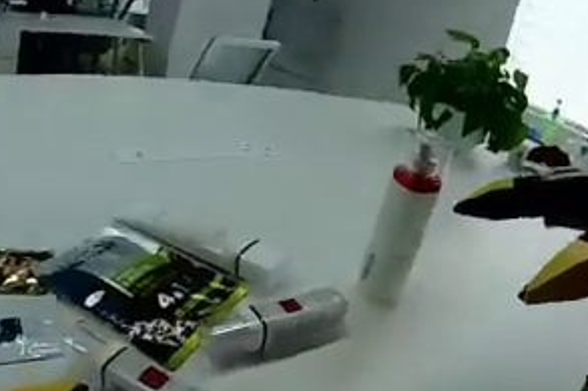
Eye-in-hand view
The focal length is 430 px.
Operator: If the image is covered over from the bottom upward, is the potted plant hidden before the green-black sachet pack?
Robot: no
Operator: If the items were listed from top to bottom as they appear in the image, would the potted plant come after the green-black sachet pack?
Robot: no
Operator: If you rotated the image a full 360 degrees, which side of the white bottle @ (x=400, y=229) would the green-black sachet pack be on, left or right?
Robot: left
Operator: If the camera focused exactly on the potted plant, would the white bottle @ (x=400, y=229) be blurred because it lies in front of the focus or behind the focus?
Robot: in front of the focus
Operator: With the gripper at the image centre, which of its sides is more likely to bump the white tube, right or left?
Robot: left
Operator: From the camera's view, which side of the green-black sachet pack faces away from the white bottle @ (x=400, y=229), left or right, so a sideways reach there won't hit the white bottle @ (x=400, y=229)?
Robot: left
